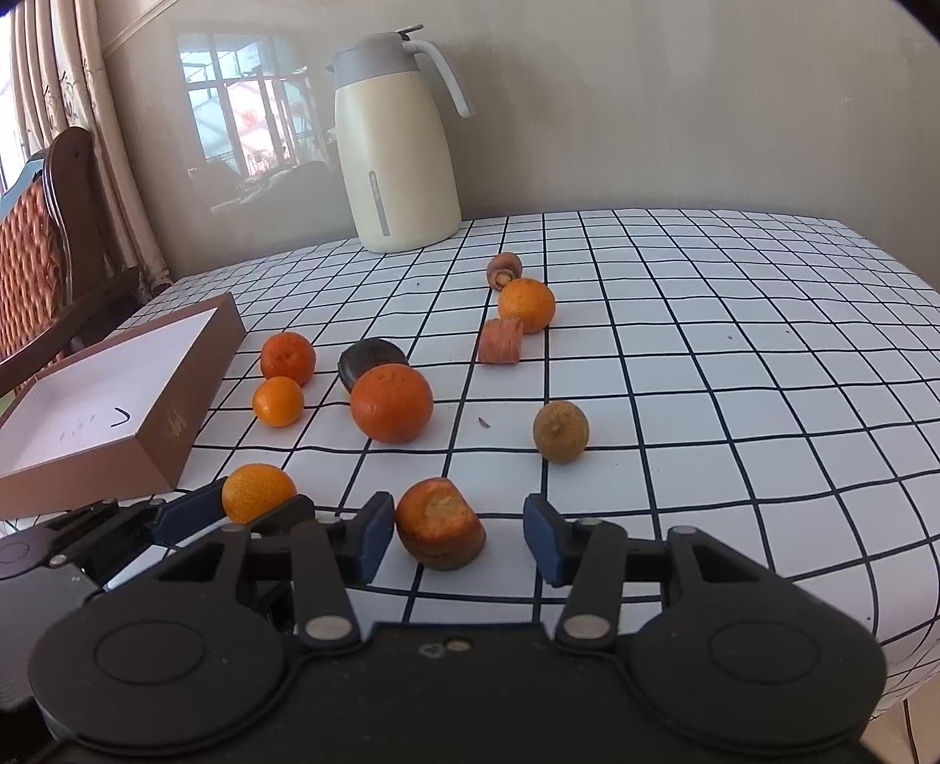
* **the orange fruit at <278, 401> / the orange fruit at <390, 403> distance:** 8.2 cm
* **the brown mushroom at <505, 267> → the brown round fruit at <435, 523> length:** 26.1 cm
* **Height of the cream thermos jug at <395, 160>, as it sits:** 25.6 cm
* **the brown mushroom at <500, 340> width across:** 2.5 cm
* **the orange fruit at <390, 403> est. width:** 4.2 cm
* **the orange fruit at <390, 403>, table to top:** 3.6 cm
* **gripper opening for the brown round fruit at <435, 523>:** 2.8 cm
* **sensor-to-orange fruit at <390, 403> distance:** 21.4 cm
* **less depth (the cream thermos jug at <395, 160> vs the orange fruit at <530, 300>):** The orange fruit
